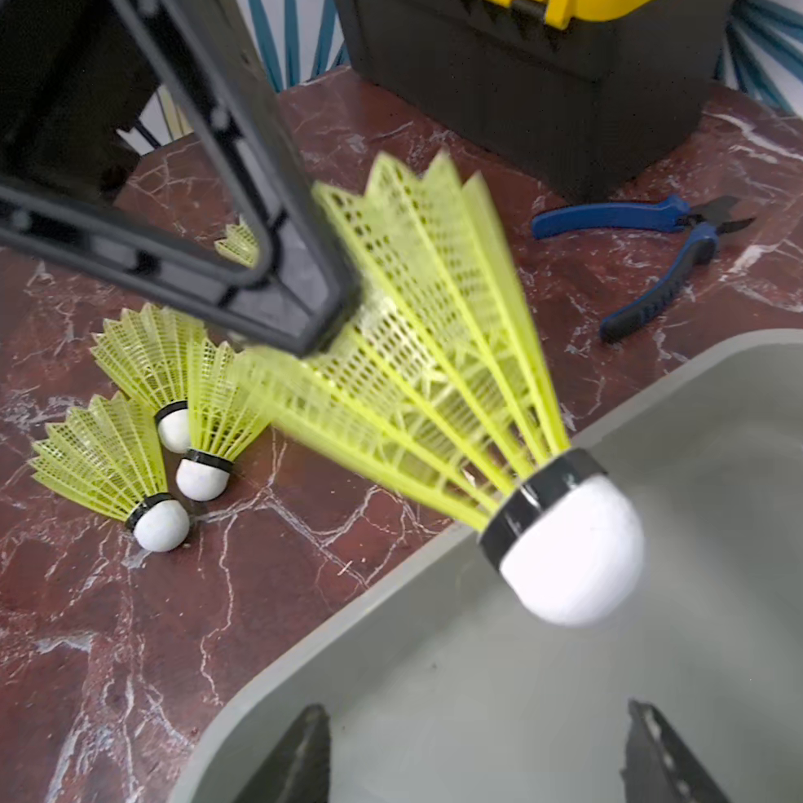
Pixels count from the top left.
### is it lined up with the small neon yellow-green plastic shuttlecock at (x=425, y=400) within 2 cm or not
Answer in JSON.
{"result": false}

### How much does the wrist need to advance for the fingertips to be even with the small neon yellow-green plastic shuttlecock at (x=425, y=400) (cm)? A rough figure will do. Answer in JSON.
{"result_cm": 2}

